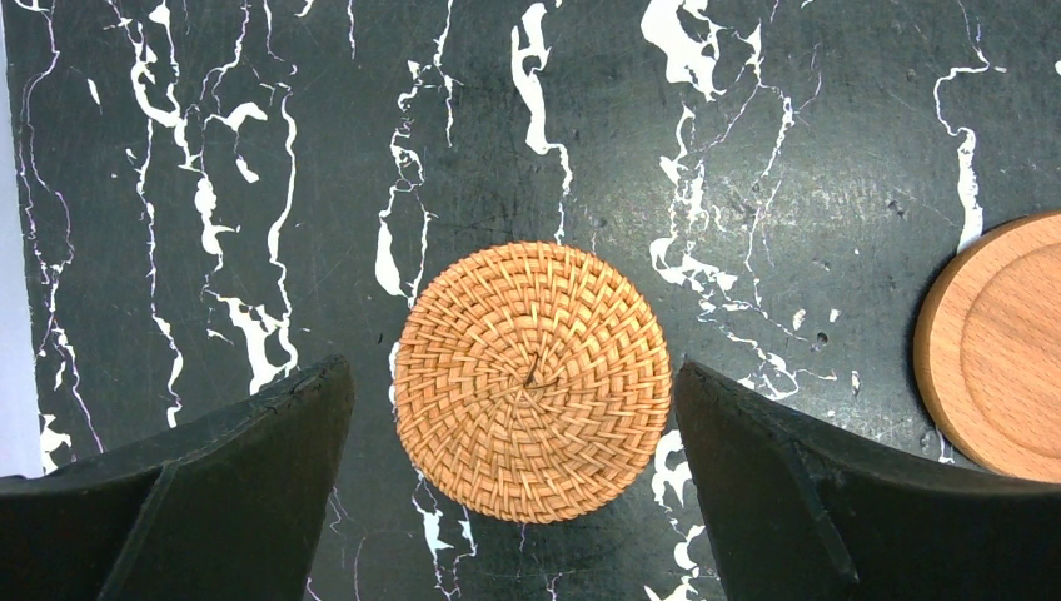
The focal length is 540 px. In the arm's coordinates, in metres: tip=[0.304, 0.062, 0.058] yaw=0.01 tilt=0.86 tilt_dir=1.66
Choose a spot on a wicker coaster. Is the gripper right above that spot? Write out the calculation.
Wicker coaster: pixel (532, 366)
Where the gripper would land: (523, 355)
Offset right in the image ≈ 0.003 m
Offset up in the image ≈ -0.004 m
Image right, in the arm's axes = (cos(yaw), sin(yaw)) = (cos(0.01), sin(0.01)) = (1.000, 0.010)
Image up, in the arm's axes = (-sin(yaw), cos(yaw)) = (-0.010, 1.000)
Move = offset right × image right + offset up × image up = 0.003 × (1.000, 0.010) + (-0.004) × (-0.010, 1.000) = (0.003, -0.004) m
Target = tip + move = (0.304, 0.062) + (0.003, -0.004) = (0.307, 0.058) m
Distance to move = √(0.003² + (-0.004)²) = 0.005 m
Lined up (within 0.02 m)? 0.005 < 0.02, so yes
